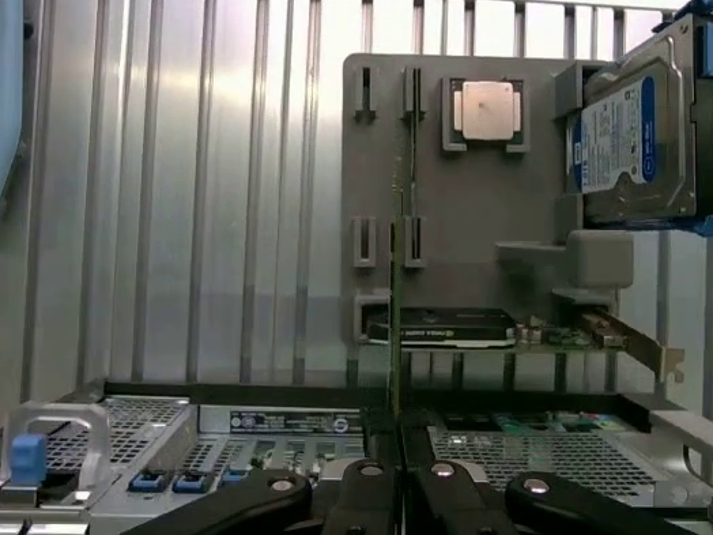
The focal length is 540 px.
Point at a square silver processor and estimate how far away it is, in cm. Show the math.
Position in the image: (486, 106)
Endpoints: (453, 111), (520, 111)
Apparent span = 520 - 453 = 67 px
Actual span ≈ 4.9 cm
Depth = focal length × actual span / apparent span = 540 × 4.9 / 67 = 39.5 cm
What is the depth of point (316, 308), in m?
0.399
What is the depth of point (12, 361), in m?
0.386
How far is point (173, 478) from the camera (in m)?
0.264
